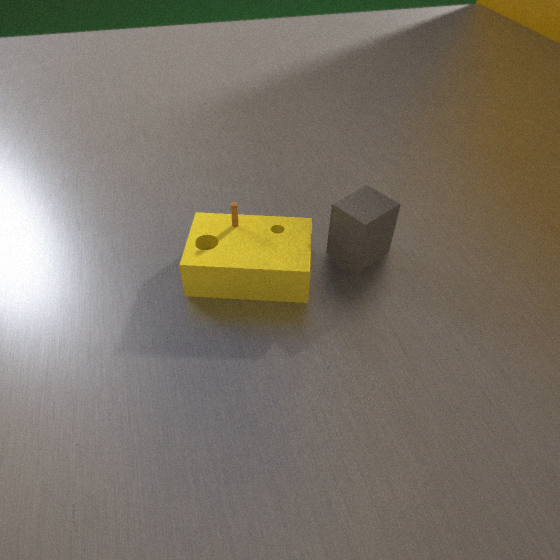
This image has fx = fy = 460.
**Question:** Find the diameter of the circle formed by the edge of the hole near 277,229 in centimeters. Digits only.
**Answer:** 1.1

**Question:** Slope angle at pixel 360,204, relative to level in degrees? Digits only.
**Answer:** 0

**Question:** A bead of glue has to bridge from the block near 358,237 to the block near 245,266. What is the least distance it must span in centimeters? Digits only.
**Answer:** 1.5

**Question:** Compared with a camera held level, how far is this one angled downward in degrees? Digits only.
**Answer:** 45

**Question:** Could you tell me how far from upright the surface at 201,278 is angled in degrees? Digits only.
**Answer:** 0

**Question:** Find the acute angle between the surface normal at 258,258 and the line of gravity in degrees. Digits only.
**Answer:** 0

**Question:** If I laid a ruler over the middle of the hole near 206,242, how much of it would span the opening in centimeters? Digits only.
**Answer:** 1.9

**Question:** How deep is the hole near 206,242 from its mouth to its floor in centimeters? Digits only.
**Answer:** 1.4

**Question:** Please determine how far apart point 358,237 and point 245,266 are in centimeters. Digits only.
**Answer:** 9.5

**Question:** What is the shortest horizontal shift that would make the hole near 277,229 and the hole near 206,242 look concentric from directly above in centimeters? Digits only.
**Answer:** 6.0

